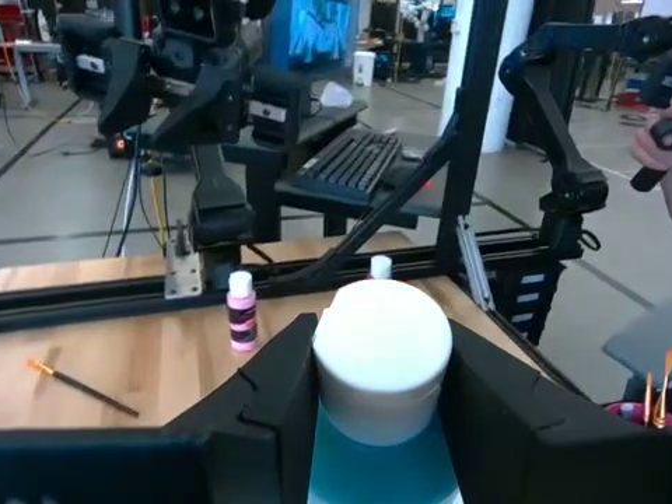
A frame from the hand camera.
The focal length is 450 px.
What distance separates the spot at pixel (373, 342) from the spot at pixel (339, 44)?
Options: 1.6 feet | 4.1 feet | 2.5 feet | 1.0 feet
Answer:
4.1 feet
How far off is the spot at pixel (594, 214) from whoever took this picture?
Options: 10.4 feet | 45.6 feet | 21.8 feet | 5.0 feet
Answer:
10.4 feet
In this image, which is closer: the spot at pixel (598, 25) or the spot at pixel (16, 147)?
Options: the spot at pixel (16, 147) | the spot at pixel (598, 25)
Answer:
the spot at pixel (598, 25)
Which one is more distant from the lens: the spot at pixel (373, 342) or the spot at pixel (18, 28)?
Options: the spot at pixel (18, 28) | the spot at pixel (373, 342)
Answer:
the spot at pixel (18, 28)
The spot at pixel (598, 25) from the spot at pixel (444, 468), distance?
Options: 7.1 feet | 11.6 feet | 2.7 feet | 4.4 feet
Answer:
2.7 feet
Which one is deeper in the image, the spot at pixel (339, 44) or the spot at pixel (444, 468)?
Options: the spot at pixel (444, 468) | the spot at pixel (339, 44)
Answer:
the spot at pixel (339, 44)
